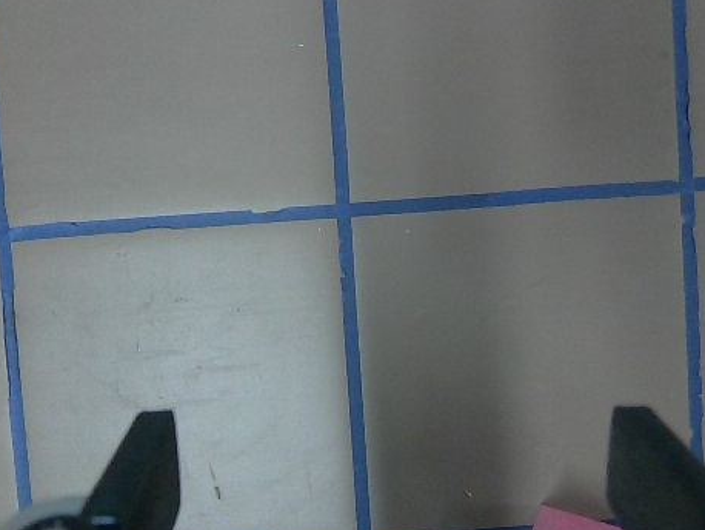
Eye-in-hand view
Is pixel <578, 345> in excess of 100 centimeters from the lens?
no

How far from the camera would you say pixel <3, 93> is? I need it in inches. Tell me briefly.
The camera is separated from pixel <3, 93> by 19.3 inches.

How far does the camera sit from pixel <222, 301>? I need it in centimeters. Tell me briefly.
In camera coordinates, pixel <222, 301> has a depth of 50.4 centimeters.

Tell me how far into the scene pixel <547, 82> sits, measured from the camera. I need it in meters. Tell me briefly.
Pixel <547, 82> sits 0.495 meters from the camera.

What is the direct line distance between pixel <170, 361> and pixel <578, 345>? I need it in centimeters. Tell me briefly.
The distance separating pixel <170, 361> and pixel <578, 345> is roughly 28.7 centimeters.

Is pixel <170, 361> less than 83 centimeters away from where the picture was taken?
yes

